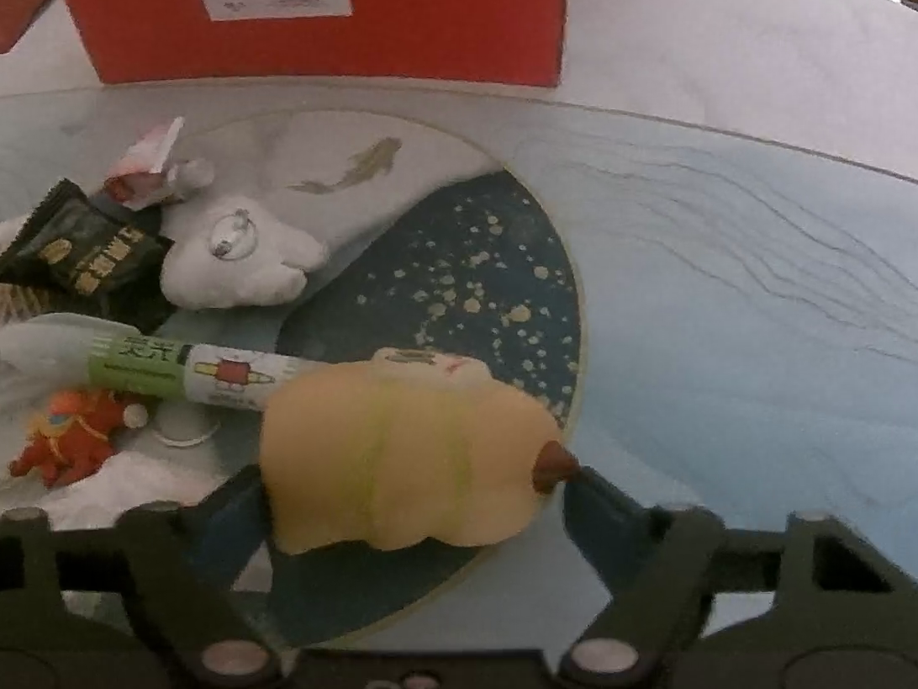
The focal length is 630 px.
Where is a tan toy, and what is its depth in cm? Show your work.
Position in the image: (395, 448)
Endpoints: (259, 455), (560, 441)
Span in the image = √((560 - 259)² + (455 - 441)²) = 301 px
Physical span ≈ 6.4 cm
Distance from the camera = focal length × physical span / span in the image = 630 × 6.4 / 301 = 13.4 cm
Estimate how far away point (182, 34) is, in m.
0.29
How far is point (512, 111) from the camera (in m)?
0.27
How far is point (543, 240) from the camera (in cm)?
22.4
